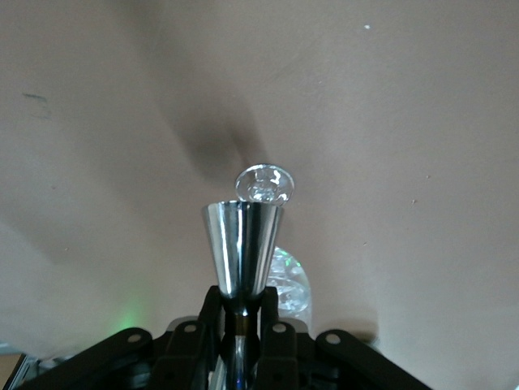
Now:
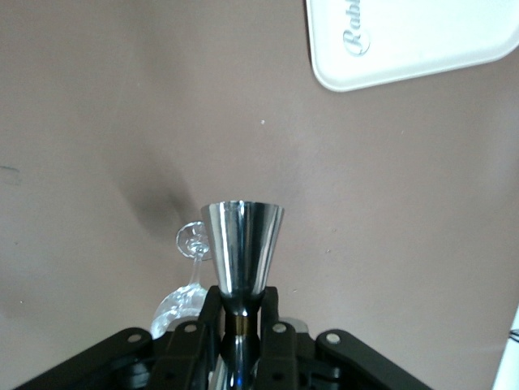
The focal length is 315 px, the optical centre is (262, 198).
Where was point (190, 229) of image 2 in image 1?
[253, 174]
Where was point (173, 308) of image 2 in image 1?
hidden
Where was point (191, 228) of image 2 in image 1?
[254, 173]
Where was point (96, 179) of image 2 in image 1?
[140, 111]
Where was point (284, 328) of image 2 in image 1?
on the gripper
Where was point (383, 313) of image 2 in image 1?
[458, 269]
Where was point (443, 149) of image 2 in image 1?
out of view
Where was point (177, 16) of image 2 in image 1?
out of view
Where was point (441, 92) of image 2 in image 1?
out of view
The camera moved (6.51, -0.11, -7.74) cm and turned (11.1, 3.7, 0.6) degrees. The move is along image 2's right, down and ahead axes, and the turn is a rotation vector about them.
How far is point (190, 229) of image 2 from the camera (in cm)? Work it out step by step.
In image 1: (253, 174)
Lens distortion: small
With the camera's turn undone = (253, 174) rotated by (-11.1, -3.7, -0.6) degrees = (233, 235)
Parallax in x = 233 - 190 = 43 px
Pixels from centre = 233 - 262 = -29 px
Depth = (focal length * move right - pixels from centre * move ahead) / parallax = (315 * 6.51 - (-29) * (-7.74)) / 43 = (2050.65 - 224.46) / 43 = 1826.19 / 43 = 42.5 cm
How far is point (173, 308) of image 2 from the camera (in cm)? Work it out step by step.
In image 1: hidden, so can't triangulate
Depth: about 32.2 cm
